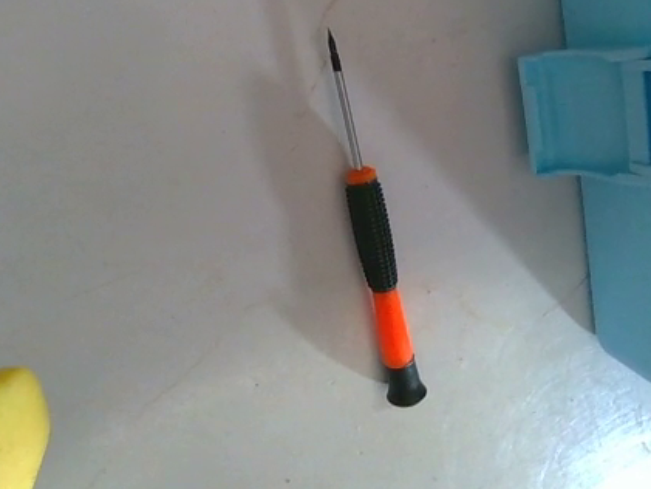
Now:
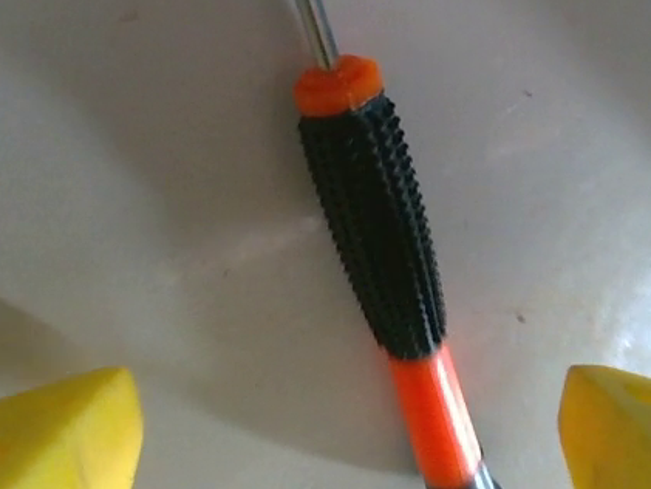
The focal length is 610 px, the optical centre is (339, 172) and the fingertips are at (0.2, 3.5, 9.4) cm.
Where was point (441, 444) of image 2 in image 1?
[395, 339]
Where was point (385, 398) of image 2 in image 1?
[368, 325]
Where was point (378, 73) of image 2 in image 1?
[375, 171]
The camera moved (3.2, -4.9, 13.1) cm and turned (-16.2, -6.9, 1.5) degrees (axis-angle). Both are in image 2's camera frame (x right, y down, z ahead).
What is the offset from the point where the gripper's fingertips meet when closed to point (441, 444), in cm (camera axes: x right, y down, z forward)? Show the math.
Match in image 1: (395, 339)
Lens distortion: small
Corrected for the turn = (395, 339) rotated by (16.2, 6.9, -1.5) degrees = (469, 161)
Shift in y = 161 - 444 = -283 px
Pixels from centre = 161 - 172 = -11 px
Depth = (focal length * move down - pixels from centre * move ahead) / shift = (610 * (-4.9) - (-11) * 13.1) / (-283) = (-2989 - (-144.1)) / (-283) = -2844.9 / (-283) = 10.1 cm
Right of the camera = (x - centre x) * depth / focal length = (441 - 339) * 10.1 / 610 = 1.7 cm
Down from the camera = (y - centre y) * depth / focal length = (444 - 172) * 10.1 / 610 = 4.5 cm
Offset = (right, down, depth) - fingertips = (1.7, 4.5, 10.1) - (0.2, 3.5, 9.4) = (1.5, 1.0, 0.7) cm
If I closed now, would that point be between the fingertips? maybe
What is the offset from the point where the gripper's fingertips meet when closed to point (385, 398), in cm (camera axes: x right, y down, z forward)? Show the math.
Match in image 1: (368, 325)
Lens distortion: small
Corrected for the turn = (368, 325) rotated by (16.2, 6.9, -1.5) degrees = (443, 148)
Shift in y = 148 - 398 = -250 px
Pixels from centre = 148 - 172 = -24 px
Depth = (focal length * move down - pixels from centre * move ahead) / shift = (610 * (-4.9) - (-24) * 13.1) / (-250) = (-2989 - (-314.4)) / (-250) = -2674.6 / (-250) = 10.7 cm
Right of the camera = (x - centre x) * depth / focal length = (385 - 339) * 10.7 / 610 = 0.8 cm
Down from the camera = (y - centre y) * depth / focal length = (398 - 172) * 10.7 / 610 = 4.0 cm
Offset = (right, down, depth) - fingertips = (0.8, 4.0, 10.7) - (0.2, 3.5, 9.4) = (0.6, 0.5, 1.3) cm
If I closed now, would that point be between the fingertips? maybe
